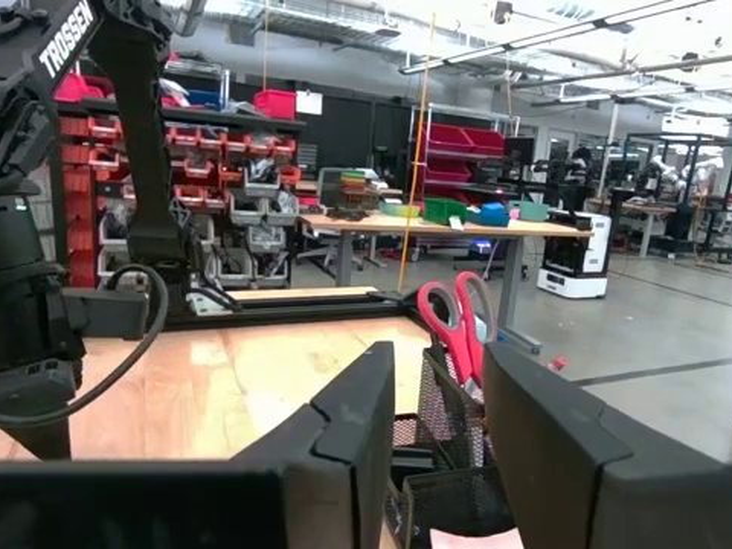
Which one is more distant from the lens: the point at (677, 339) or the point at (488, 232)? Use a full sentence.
Comparing the point at (677, 339) with the point at (488, 232), the object at greater depth is the point at (677, 339).
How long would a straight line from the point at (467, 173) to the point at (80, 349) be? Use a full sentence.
The distance separating the point at (467, 173) and the point at (80, 349) is roughly 16.0 feet.
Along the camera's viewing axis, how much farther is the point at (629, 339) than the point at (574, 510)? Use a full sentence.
From the viewpoint, the point at (629, 339) is farther than the point at (574, 510) by approximately 11.0 feet.
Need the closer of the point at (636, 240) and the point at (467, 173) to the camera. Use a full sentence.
Looking at the point at (636, 240) and the point at (467, 173), the camera sits closer to the point at (467, 173).
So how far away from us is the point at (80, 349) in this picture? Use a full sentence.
The camera is separated from the point at (80, 349) by 1.2 feet.
